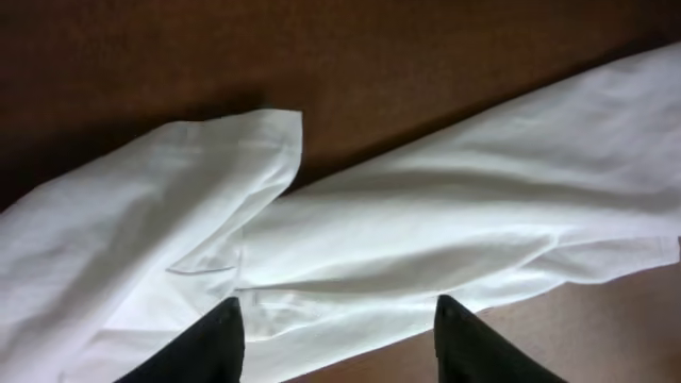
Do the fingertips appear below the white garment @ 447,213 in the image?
Yes.
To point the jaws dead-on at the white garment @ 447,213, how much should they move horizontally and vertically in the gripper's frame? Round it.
Right 7 centimeters, then down 4 centimeters.
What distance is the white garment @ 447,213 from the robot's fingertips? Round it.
15 centimeters.
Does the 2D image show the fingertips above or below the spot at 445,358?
Above.
